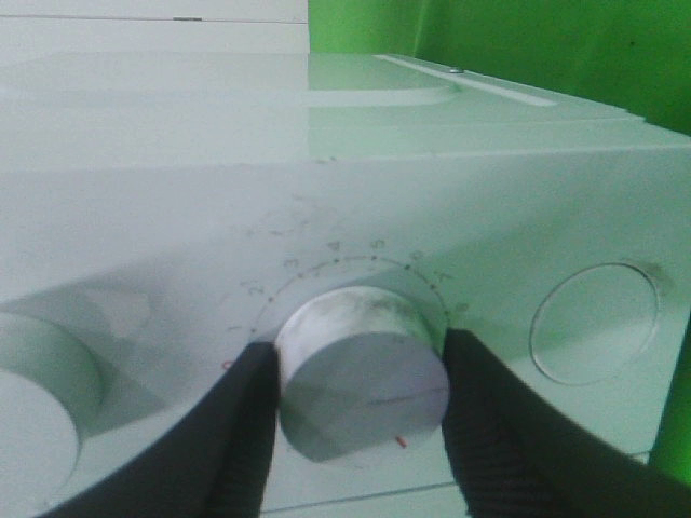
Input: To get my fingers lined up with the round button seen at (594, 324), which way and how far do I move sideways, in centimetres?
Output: 6.0 cm right
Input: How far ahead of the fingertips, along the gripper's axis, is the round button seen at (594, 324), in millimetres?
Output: 14 mm
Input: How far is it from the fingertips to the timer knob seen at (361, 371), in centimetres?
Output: 1.5 cm
